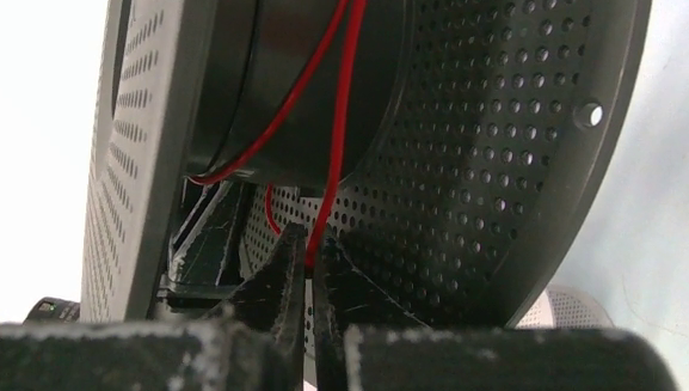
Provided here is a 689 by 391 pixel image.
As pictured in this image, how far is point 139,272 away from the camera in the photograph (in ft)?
0.27

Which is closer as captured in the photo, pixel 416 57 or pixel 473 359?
pixel 473 359

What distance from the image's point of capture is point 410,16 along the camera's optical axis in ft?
0.40

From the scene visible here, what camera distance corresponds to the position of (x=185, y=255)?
220 millimetres

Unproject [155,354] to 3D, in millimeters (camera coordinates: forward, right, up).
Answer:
(33, -12, -10)

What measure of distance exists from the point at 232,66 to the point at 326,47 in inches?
0.89

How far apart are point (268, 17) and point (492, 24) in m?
0.05

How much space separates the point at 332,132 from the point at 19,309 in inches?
26.24

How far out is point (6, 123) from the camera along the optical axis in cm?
59.3

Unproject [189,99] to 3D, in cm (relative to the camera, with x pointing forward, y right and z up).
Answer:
(7.5, -2.3, 1.4)

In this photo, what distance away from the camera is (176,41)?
0.07 m

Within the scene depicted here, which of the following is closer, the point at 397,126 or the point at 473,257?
the point at 473,257

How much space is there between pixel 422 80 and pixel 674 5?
54.0cm

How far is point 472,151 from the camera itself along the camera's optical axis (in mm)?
98

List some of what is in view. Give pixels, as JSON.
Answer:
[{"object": "thin red cable", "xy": [345, 91]}]

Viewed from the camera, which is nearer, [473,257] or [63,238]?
[473,257]

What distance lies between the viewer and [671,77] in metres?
0.48

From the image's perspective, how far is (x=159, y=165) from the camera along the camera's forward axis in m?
0.08
